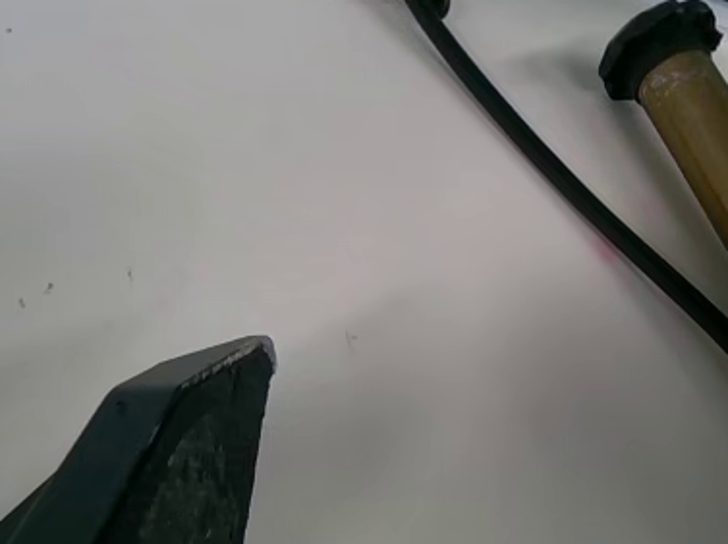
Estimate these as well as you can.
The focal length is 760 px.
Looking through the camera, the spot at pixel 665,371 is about 200 millimetres away.
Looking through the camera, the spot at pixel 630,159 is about 245 millimetres away.
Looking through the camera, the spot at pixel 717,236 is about 233 millimetres away.
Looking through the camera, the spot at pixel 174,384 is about 77 millimetres away.
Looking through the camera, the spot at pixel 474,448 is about 174 millimetres away.
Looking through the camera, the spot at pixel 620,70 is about 247 millimetres away.
